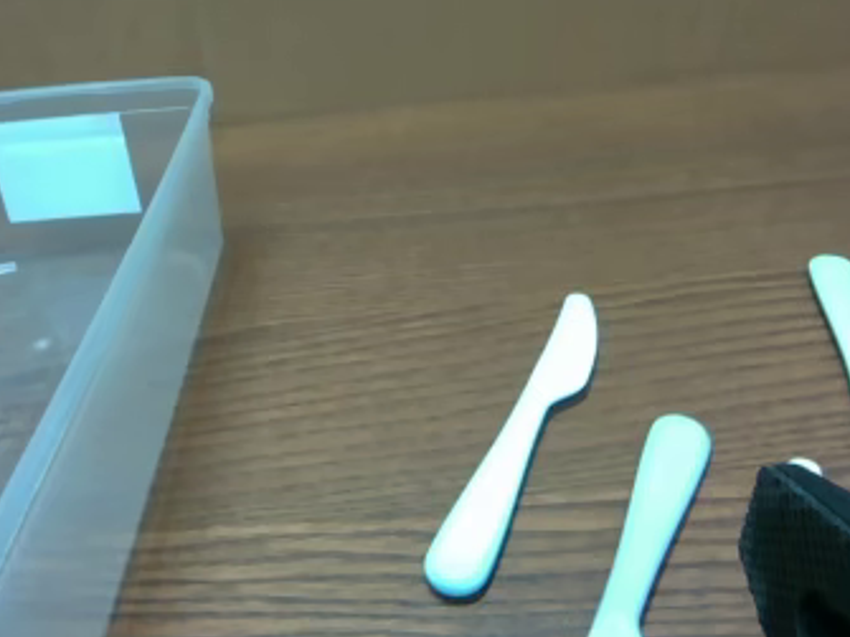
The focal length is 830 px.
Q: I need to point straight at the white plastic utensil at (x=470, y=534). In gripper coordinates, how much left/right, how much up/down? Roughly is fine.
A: 4 centimetres right, 15 centimetres down.
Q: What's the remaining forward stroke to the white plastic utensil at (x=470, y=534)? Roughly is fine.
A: 14 centimetres forward.
